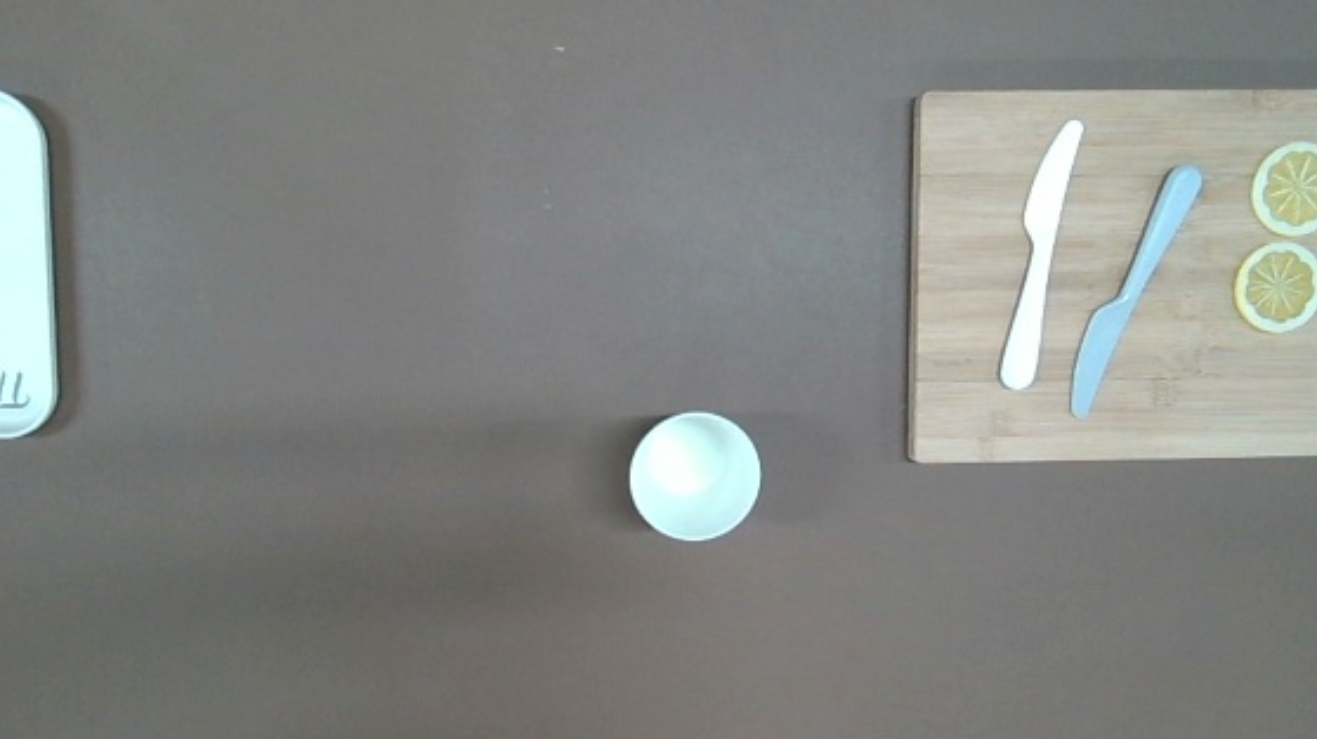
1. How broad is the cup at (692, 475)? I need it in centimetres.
Something like 8.4 cm.
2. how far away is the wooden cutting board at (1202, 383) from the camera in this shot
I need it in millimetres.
Maybe 608 mm.
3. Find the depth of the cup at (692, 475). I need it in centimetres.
Depth: 61.5 cm.
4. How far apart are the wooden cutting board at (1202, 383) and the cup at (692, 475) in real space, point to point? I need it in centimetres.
~34.7 cm
